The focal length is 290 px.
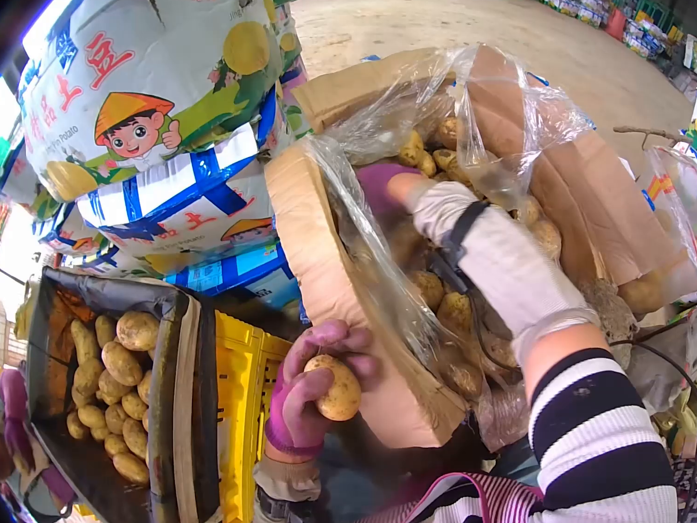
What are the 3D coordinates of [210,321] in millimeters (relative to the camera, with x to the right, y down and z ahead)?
(-167, 68, 308)

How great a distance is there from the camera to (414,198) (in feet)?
1.112

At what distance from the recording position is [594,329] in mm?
171

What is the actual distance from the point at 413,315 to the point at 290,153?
277 millimetres

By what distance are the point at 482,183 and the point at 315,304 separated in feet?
1.181

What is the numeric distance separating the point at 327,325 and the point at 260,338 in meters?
0.238

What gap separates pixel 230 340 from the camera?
368mm

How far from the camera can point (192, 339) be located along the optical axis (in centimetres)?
27.8

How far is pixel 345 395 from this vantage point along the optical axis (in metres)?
0.244

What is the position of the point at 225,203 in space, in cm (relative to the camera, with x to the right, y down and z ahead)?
(-18.9, -9.0, 40.0)

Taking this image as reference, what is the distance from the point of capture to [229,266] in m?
0.625

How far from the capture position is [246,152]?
1.155 ft

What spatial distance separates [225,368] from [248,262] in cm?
29.7

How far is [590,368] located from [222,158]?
46.2 cm

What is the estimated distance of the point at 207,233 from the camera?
46.4 cm

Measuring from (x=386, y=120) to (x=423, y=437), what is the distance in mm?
432

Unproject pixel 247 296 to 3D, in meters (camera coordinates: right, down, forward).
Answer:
(-0.252, 0.083, 0.670)

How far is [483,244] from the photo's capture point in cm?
26.2
